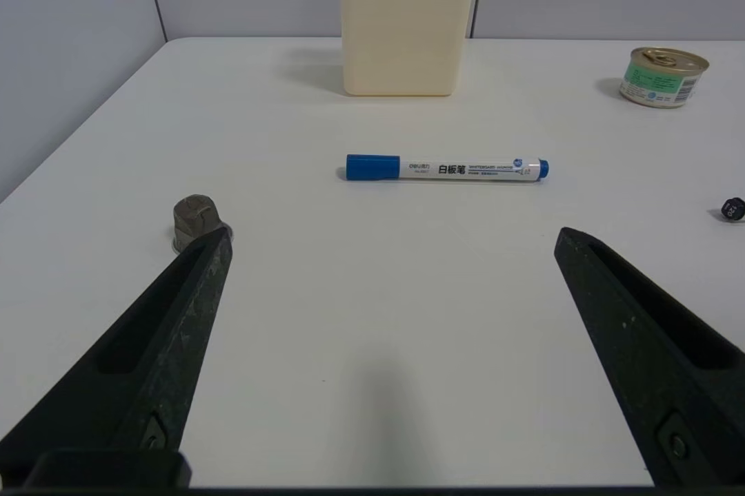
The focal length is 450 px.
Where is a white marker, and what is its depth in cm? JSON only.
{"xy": [370, 167], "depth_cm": 31.9}
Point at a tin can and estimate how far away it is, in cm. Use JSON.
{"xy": [664, 71], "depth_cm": 40.1}
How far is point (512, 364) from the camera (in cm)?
20.6
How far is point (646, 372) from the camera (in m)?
0.085
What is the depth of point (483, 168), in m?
0.316
